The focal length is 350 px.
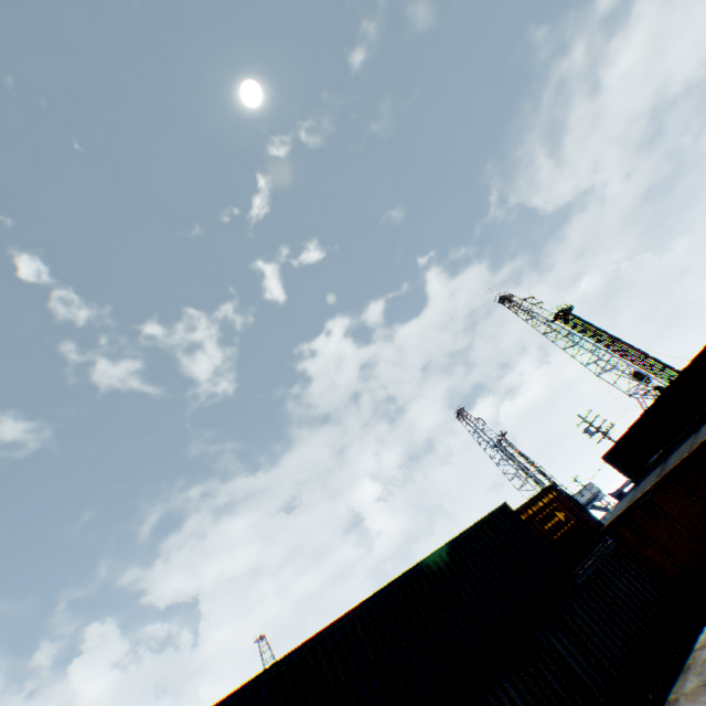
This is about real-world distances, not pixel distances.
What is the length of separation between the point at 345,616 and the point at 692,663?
32.5 feet

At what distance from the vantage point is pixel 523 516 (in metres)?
16.4

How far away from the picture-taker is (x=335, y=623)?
380 inches

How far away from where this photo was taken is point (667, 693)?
967 cm

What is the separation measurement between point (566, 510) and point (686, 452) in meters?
10.6

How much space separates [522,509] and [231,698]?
13750 mm

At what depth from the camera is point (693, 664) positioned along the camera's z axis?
9.89 metres

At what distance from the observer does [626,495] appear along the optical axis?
10.4 m

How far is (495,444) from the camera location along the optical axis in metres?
75.9

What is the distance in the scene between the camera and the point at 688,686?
9.20m

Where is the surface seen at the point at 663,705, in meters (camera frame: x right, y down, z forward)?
(8.25, 9.36, 9.38)

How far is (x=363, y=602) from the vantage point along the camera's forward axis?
1016 centimetres

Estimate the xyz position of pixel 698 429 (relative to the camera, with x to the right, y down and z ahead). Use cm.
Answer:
(853, 189, 870)

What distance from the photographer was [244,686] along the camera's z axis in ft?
27.4

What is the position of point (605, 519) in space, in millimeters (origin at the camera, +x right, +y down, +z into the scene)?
(34030, 22413, 47656)

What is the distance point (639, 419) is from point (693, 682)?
17.0m
